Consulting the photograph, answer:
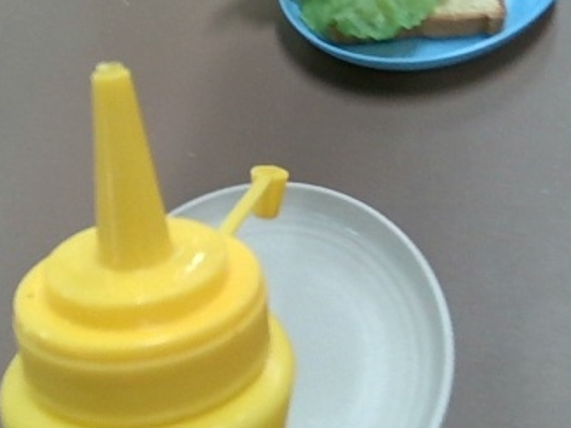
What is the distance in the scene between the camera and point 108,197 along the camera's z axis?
0.10m

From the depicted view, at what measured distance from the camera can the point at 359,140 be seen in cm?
43.6

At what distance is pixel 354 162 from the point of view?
1.402ft

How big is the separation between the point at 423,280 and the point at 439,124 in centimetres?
12.2

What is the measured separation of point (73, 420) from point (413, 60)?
1.226 ft

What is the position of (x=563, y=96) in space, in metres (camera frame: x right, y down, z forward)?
(0.169, -0.072, 0.424)

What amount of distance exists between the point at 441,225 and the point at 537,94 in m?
0.11

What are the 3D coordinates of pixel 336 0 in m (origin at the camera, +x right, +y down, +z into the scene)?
(0.034, -0.145, 0.457)

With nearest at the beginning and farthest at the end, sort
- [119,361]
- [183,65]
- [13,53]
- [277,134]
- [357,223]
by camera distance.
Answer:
[119,361], [357,223], [277,134], [183,65], [13,53]

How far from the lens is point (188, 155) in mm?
456

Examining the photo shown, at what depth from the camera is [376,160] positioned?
42.5cm

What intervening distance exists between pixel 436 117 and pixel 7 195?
0.986 feet

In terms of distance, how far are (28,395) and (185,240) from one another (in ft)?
0.11

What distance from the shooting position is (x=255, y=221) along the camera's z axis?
0.41 meters

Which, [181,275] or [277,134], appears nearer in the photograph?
[181,275]

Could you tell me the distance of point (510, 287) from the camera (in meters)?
0.37

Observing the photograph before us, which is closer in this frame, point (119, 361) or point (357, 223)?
point (119, 361)

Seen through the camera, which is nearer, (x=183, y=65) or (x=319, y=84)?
(x=319, y=84)

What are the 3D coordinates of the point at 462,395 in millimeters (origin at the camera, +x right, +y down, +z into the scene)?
(87, 90, 343)

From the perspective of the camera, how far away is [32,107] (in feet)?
1.69

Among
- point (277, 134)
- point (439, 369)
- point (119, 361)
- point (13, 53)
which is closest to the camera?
point (119, 361)

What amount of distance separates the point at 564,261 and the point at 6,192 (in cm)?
36.6

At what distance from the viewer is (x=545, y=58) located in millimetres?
442
